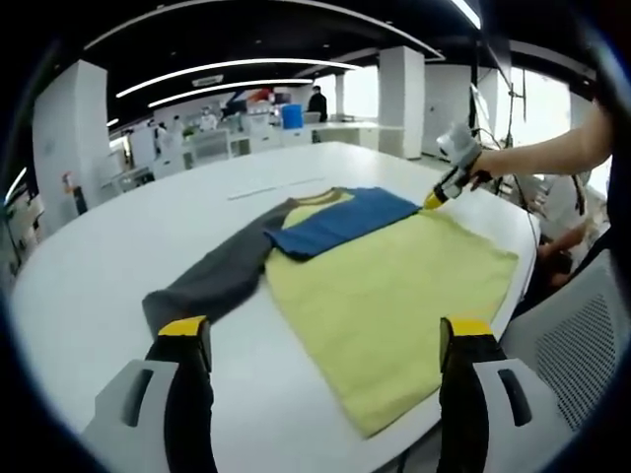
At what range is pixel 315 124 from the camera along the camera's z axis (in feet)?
10.15

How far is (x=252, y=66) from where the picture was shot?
173.71 inches

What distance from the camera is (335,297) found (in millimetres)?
239

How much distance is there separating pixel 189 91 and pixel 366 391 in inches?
293.02

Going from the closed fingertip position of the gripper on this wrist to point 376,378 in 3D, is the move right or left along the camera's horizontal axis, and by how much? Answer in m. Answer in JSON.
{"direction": "right", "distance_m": 0.049}

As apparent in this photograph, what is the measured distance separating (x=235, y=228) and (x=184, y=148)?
210.1 centimetres

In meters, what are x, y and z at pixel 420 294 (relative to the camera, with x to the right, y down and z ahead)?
(0.121, 0.078, 0.237)

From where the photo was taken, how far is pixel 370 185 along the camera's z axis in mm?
555

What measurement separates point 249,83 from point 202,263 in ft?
23.65

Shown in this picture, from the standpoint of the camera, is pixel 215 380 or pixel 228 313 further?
pixel 228 313

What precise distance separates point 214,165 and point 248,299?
0.86 metres

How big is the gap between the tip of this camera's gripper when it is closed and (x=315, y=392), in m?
0.09

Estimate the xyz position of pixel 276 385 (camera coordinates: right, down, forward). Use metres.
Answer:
(-0.043, 0.139, 0.148)

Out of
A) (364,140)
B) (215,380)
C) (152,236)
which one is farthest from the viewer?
(364,140)

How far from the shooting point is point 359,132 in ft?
9.26

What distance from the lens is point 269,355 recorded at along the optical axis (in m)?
0.18

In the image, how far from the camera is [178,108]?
4459 millimetres

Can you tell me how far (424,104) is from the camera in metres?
4.09

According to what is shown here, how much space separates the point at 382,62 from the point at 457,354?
209.98 inches

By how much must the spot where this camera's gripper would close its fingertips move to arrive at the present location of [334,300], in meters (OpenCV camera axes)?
(0.014, 0.029, 0.110)

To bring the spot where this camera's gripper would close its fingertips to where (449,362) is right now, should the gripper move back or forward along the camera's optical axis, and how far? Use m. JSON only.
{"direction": "back", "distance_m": 0.057}

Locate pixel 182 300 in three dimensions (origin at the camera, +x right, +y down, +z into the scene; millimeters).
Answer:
(-180, 87, 212)

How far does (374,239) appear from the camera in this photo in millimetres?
336

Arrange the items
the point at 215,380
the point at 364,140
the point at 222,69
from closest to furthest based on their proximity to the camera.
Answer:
the point at 215,380 → the point at 364,140 → the point at 222,69

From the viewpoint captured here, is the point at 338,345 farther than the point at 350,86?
No

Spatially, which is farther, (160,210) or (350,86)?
(350,86)

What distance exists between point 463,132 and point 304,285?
1.214 ft
